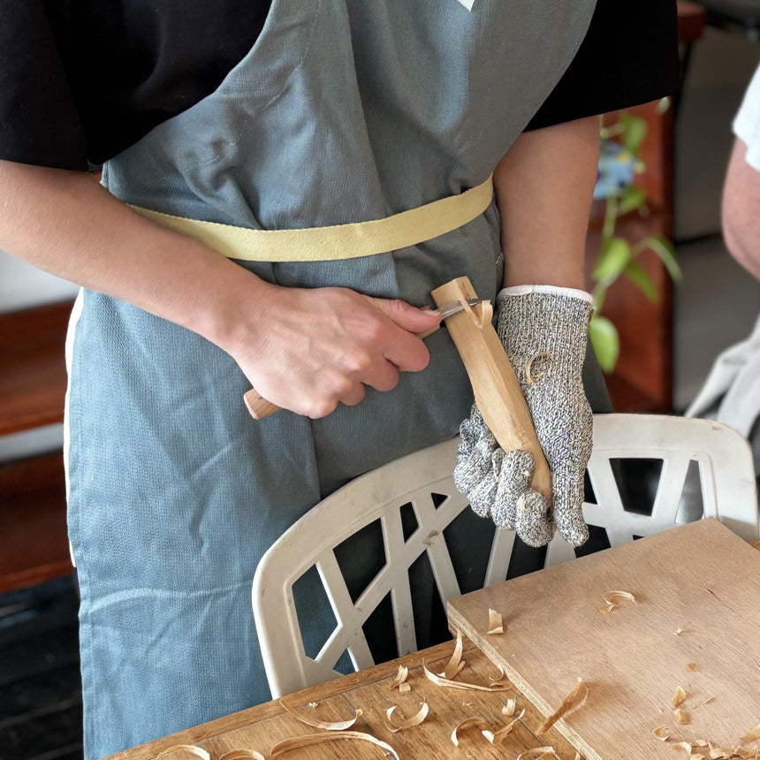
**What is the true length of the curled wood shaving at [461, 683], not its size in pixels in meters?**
approx. 0.065 metres

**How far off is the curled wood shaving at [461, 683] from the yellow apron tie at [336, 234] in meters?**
approx. 0.351 metres

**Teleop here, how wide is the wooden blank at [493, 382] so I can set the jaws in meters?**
approx. 0.035 metres

